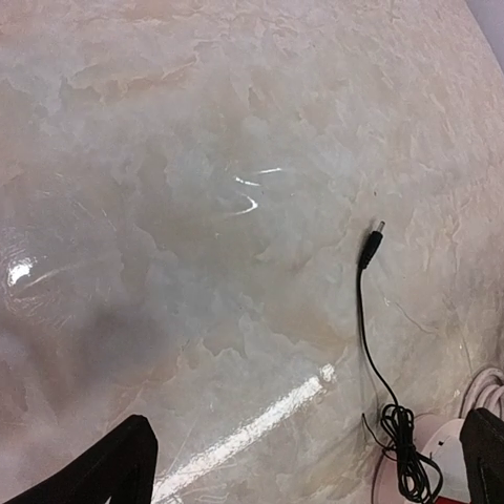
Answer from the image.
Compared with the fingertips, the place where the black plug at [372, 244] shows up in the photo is higher.
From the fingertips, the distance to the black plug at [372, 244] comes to 6.5 inches.
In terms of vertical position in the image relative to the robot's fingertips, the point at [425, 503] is further down.
